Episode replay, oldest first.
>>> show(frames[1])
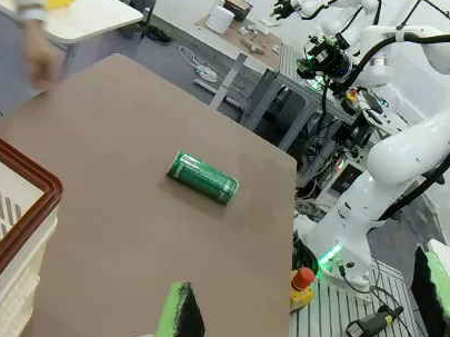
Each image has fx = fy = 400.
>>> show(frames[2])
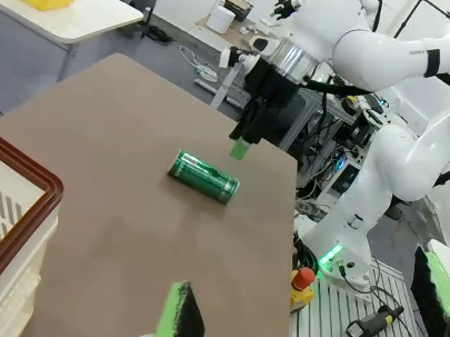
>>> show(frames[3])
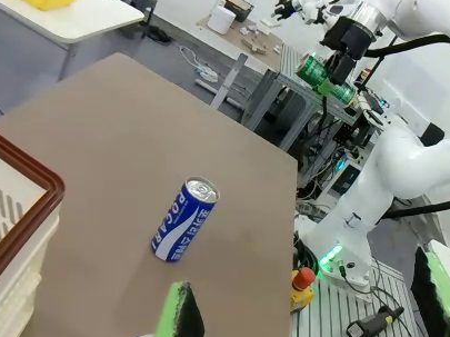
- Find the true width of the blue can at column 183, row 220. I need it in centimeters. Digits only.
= 4.7
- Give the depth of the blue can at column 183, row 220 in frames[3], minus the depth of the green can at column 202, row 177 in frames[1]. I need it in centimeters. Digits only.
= -21.4
